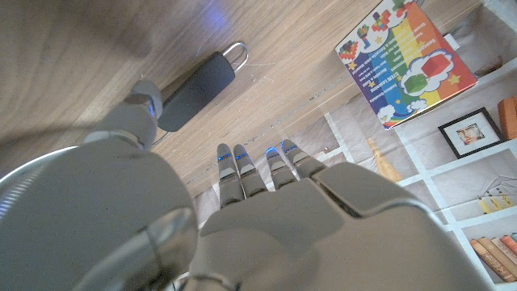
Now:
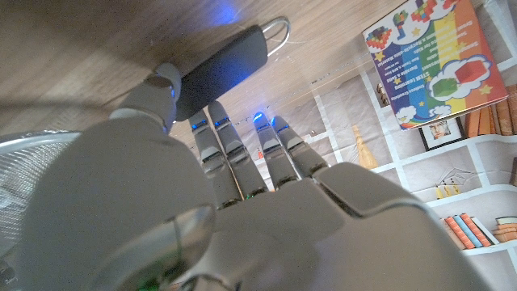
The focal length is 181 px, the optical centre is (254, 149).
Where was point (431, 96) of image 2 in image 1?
[405, 93]
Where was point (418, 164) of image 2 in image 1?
[451, 174]
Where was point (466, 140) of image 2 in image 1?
[507, 142]
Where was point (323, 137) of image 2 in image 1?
[337, 152]
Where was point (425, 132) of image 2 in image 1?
[452, 137]
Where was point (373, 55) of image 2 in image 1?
[347, 65]
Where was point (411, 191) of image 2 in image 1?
[447, 204]
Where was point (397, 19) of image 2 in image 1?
[360, 33]
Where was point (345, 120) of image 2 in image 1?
[358, 134]
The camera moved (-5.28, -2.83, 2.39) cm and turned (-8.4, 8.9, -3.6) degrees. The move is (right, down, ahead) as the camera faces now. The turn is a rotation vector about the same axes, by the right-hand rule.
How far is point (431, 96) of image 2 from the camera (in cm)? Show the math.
Same point in image 1: (405, 93)
Lens distortion: small
With the camera's turn undone = (405, 93) rotated by (8.4, -8.9, 3.6) degrees = (372, 79)
Shift in x = 372 - 431 = -59 px
Pixels from centre = 372 - 254 = 118 px
Depth = (focal length * move right - pixels from centre * move ahead) / shift = (181 * (-5.28) - 118 * 2.39) / (-59) = (-955.68 - 282.02) / (-59) = -1237.7 / (-59) = 21.0 cm
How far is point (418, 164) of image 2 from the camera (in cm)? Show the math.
Same point in image 1: (451, 174)
Lens distortion: small
With the camera's turn undone = (451, 174) rotated by (8.4, -8.9, 3.6) degrees = (395, 155)
Shift in x = 395 - 418 = -23 px
Pixels from centre = 395 - 254 = 141 px
Depth = (focal length * move right - pixels from centre * move ahead) / shift = (181 * (-5.28) - 141 * 2.39) / (-23) = (-955.68 - 336.99) / (-23) = -1292.67 / (-23) = 56.2 cm
